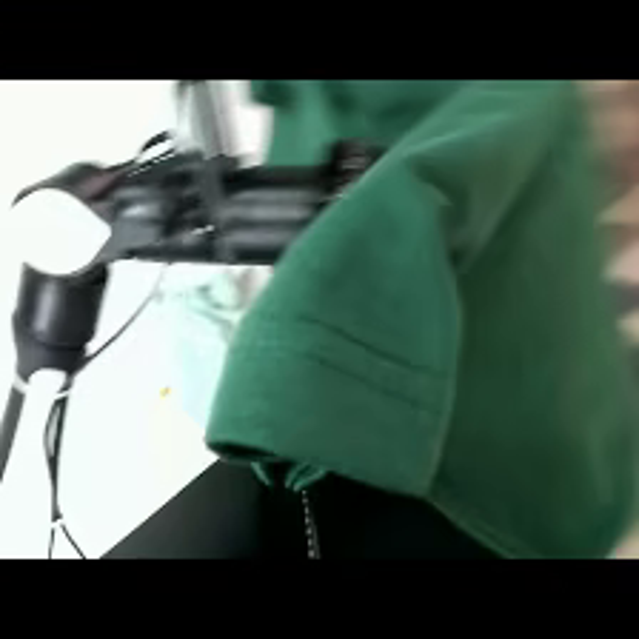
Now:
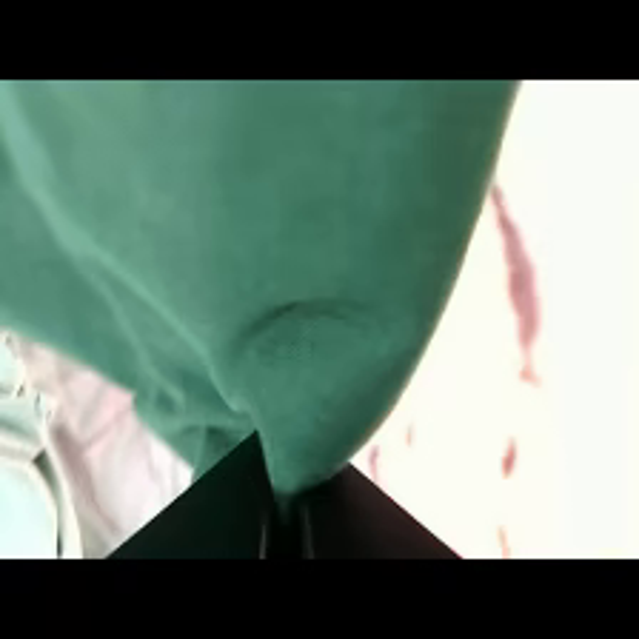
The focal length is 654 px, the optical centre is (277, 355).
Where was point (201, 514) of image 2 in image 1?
on the gripper
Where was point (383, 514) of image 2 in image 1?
on the gripper
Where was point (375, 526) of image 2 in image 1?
on the gripper
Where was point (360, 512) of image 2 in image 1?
on the gripper
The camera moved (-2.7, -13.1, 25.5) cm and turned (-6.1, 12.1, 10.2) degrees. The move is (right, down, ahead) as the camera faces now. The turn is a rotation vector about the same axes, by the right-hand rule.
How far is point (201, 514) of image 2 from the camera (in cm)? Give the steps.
In image 1: it moves with the camera, so can't triangulate
Depth by eye ≈ 11.2 cm
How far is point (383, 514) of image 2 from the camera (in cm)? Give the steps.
In image 1: it moves with the camera, so can't triangulate
Depth by eye ≈ 11.4 cm
